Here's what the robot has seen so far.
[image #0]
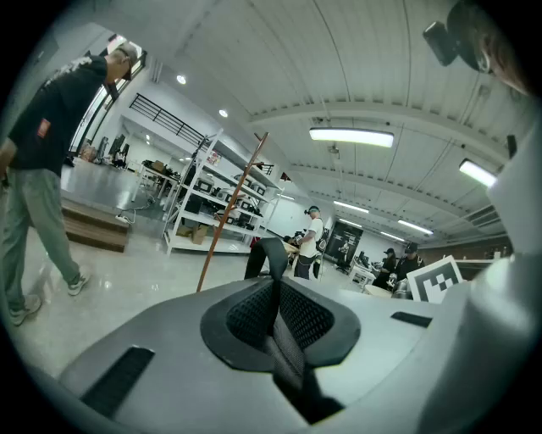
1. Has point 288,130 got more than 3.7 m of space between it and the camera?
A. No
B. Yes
A
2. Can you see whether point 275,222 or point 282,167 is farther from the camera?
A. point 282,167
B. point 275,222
B
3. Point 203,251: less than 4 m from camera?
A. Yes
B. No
A
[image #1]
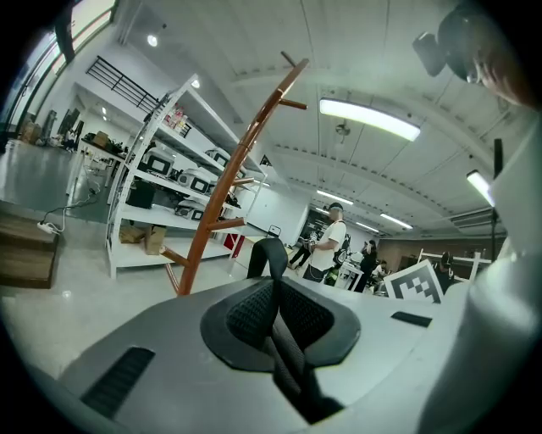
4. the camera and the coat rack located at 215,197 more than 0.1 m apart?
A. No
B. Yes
B
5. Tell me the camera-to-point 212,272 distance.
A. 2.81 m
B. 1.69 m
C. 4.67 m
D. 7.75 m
B
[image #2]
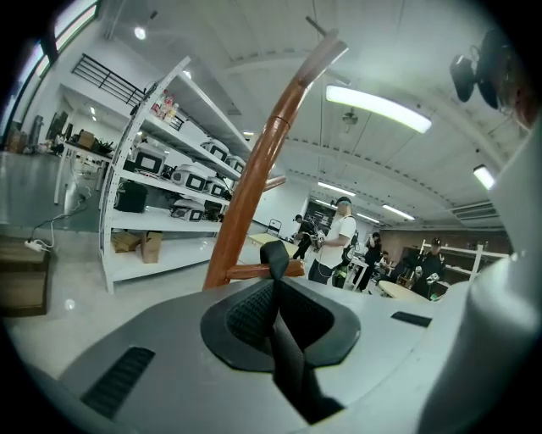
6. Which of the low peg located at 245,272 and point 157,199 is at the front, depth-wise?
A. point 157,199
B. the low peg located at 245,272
B
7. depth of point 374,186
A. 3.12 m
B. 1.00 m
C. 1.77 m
A
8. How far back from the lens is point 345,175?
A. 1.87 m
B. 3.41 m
B
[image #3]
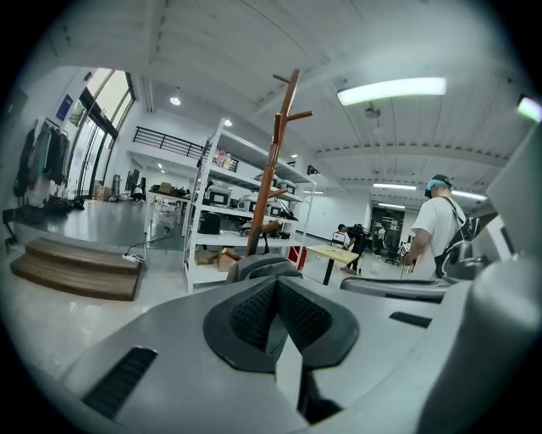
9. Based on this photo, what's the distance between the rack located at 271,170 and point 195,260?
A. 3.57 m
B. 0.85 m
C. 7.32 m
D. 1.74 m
D
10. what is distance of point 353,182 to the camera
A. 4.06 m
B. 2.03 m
A
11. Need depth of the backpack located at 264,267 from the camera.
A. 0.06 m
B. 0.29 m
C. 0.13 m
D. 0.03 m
B
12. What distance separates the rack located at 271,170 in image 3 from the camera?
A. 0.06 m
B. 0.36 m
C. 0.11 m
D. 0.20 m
B
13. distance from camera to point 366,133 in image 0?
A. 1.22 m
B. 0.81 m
A
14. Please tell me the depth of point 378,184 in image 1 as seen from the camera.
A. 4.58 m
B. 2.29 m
B
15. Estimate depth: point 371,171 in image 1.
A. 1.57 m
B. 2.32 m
B
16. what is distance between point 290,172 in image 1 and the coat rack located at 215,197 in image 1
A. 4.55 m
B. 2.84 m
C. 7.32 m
A
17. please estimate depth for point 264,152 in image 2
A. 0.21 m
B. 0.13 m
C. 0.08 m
B
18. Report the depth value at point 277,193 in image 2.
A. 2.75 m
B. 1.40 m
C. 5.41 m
C
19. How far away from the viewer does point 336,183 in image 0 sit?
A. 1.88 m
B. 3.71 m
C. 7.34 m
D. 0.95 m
B
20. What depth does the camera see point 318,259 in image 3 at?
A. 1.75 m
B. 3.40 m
B
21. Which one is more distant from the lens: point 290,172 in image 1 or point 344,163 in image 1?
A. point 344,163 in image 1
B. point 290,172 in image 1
B
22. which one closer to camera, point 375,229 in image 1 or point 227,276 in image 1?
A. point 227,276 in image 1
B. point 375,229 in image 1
A
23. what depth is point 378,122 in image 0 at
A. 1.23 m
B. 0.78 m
A
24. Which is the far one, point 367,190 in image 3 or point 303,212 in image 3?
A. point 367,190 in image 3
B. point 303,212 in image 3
B
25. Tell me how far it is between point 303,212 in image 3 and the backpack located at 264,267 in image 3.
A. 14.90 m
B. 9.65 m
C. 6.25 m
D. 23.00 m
C
